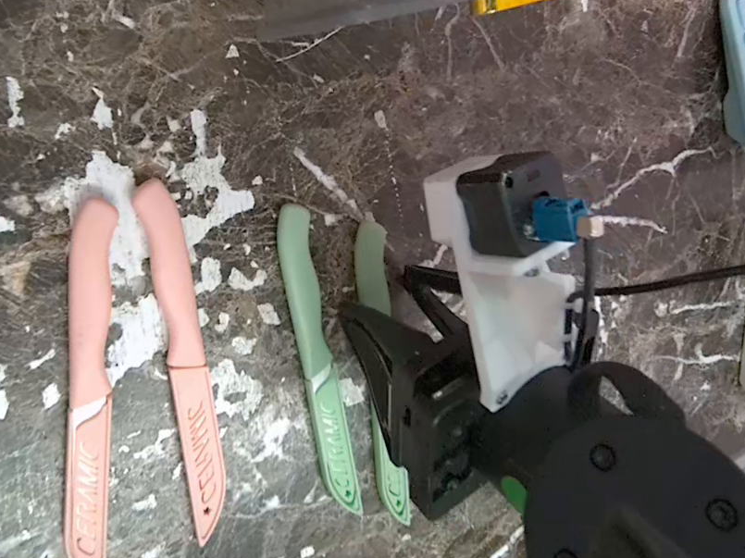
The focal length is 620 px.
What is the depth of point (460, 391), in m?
0.263
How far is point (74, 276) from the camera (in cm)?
27.4
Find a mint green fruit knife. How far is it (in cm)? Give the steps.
Location: (291, 223)
Edges: (288, 203), (343, 506)
Apparent span = √((343 - 288)² + (506 - 203)²) = 308 px
Real span ≈ 16.3 cm
Distance from the camera = focal length × real span / apparent span = 620 × 16.3 / 308 = 32.8 cm
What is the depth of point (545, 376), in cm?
24.8
